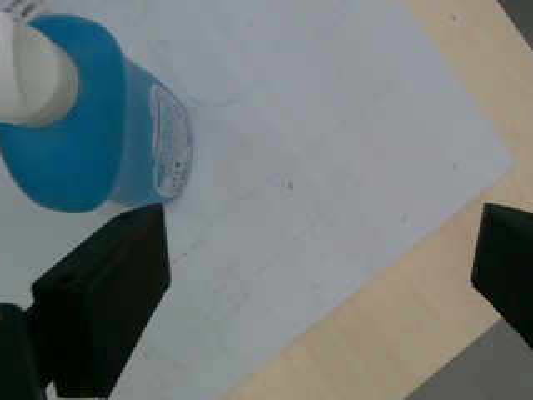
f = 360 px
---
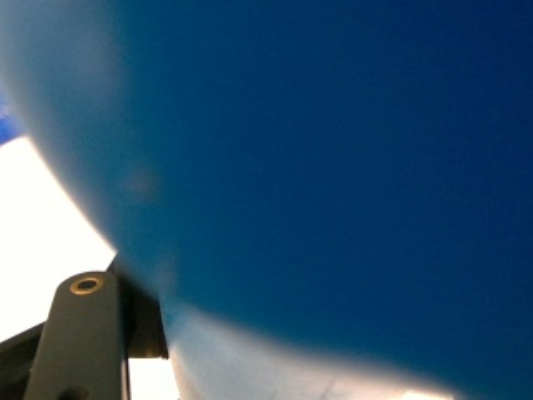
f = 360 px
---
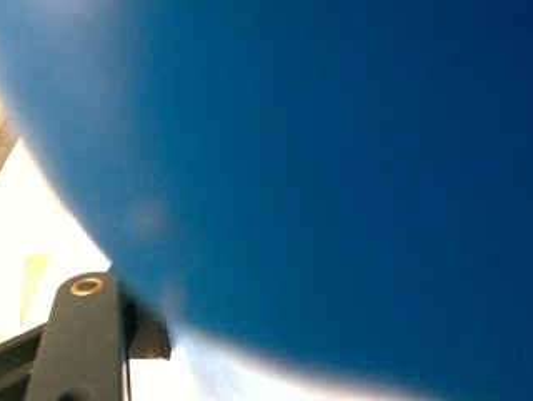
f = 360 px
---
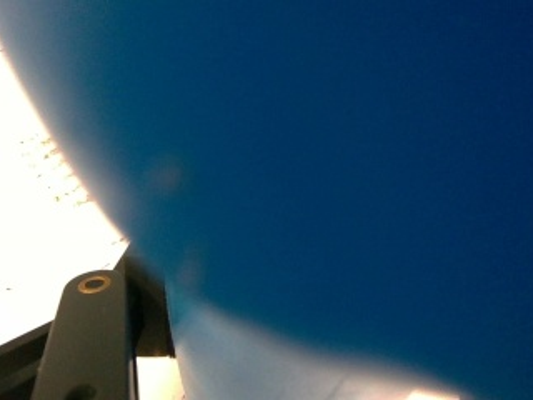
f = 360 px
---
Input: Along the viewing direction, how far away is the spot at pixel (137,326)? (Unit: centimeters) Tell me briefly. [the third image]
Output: It's about 7.9 centimetres away.
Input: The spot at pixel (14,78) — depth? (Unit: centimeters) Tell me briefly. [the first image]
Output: The camera is 13.6 centimetres from the spot at pixel (14,78).
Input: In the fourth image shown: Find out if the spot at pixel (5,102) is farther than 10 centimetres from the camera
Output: Yep.
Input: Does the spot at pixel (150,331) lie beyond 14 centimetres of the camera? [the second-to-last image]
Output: Nope.
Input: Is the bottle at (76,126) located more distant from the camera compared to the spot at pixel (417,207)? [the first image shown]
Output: Nope.
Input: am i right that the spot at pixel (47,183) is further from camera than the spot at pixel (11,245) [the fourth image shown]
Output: Yep.
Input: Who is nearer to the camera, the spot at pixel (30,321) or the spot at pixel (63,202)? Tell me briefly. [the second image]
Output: Looks like the spot at pixel (30,321).
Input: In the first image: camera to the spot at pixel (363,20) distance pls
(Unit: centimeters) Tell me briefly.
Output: 31.4 centimetres, roughly.
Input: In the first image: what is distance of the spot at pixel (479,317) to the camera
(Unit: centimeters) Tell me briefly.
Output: Approximately 31.2 centimetres.
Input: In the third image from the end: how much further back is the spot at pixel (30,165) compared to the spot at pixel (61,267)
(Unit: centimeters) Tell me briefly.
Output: Around 5.1 centimetres deeper.
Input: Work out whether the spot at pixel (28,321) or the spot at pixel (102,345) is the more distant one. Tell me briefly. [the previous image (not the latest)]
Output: That's the spot at pixel (28,321).
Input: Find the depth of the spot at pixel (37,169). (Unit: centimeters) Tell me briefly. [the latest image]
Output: Looks like 19.6 centimetres.
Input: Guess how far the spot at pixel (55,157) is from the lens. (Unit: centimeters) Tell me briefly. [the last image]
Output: I'd estimate 20.3 centimetres.
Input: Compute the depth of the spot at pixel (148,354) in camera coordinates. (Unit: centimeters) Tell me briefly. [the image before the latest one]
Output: Its depth is about 8.0 centimetres.
